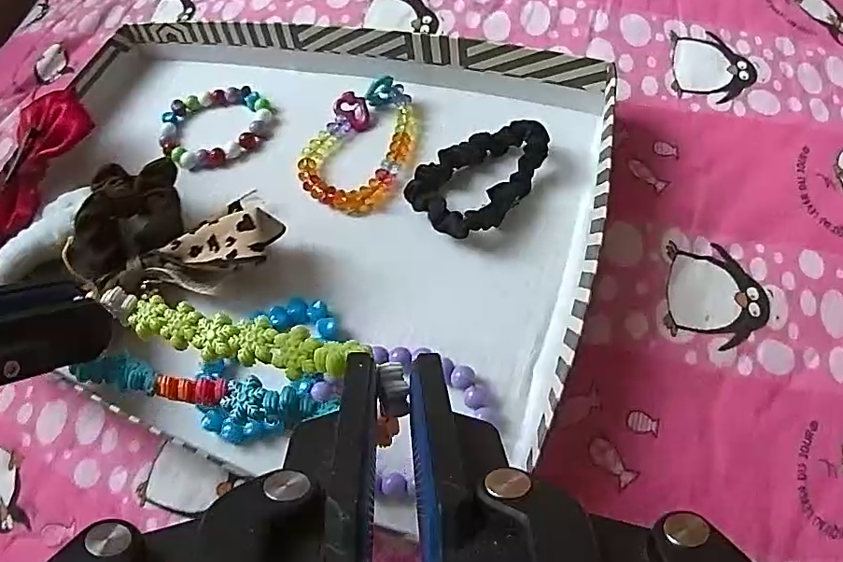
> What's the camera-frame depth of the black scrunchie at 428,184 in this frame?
Maybe 26.8 centimetres.
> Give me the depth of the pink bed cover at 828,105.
About 24.3 centimetres.
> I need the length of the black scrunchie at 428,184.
It's about 6.7 centimetres long.
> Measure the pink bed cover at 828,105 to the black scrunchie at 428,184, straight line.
Looks like 23.2 centimetres.
